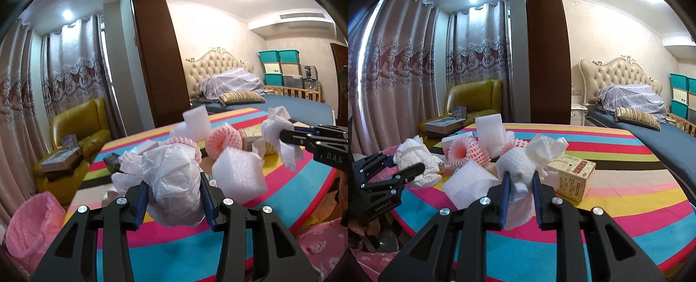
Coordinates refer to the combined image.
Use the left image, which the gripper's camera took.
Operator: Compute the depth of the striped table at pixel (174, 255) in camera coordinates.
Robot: It's roughly 0.1 m from the lens.
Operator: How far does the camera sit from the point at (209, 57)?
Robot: About 1.9 m.
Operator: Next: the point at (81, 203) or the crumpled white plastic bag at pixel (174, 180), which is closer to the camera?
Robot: The crumpled white plastic bag at pixel (174, 180).
